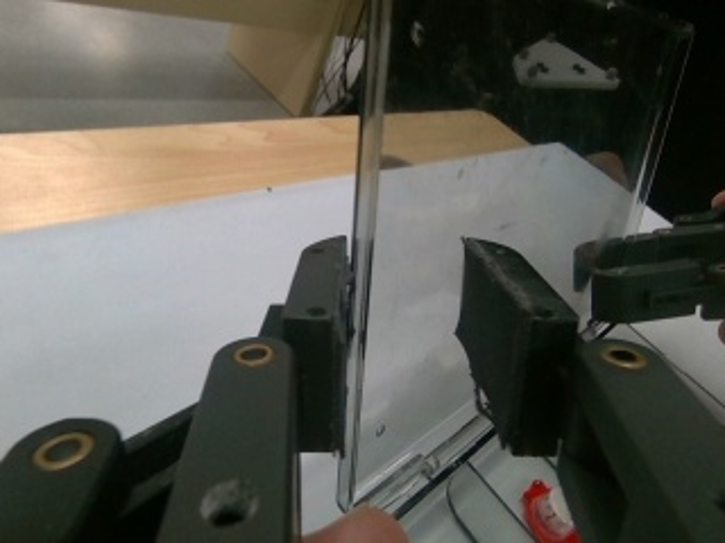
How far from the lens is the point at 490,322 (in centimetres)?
8.9

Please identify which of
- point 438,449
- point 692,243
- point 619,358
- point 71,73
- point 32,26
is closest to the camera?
point 619,358

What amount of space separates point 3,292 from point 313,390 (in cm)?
16.1

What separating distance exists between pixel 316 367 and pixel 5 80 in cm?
184.0

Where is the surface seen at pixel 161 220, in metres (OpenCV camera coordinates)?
(-0.097, -0.025, 0.237)

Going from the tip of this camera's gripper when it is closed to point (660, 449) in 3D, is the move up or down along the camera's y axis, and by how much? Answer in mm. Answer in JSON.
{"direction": "down", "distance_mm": 17}

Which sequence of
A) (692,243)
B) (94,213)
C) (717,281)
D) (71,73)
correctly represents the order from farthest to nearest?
1. (71,73)
2. (94,213)
3. (692,243)
4. (717,281)

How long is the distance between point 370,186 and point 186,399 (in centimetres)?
12.1

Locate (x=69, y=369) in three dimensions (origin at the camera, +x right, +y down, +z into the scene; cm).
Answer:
(-10.1, 3.4, 16.8)

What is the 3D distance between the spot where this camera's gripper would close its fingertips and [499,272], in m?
0.028

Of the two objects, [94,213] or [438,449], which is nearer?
[438,449]

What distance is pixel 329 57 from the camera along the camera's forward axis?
1.783m

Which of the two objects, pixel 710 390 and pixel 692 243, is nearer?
pixel 692 243

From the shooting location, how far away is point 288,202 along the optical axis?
11.30 inches

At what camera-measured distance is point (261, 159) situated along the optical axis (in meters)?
0.350

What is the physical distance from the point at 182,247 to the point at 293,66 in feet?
5.929

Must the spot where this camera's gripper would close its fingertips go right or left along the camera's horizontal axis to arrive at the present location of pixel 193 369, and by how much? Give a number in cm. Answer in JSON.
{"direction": "left", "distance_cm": 7.2}

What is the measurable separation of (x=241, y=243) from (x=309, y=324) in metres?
0.178

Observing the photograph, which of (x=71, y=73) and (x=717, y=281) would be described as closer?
(x=717, y=281)

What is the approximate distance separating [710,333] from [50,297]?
41.2cm

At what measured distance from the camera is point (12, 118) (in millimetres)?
1343

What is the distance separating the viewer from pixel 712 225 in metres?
0.234

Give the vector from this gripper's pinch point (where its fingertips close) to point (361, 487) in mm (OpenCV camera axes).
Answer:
(-9, 49, 3)

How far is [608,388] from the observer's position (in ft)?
0.208

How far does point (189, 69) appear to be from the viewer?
1.919 m

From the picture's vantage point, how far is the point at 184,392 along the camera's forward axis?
0.178m

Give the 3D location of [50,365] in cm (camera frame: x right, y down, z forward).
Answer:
(-10.7, 3.2, 16.7)
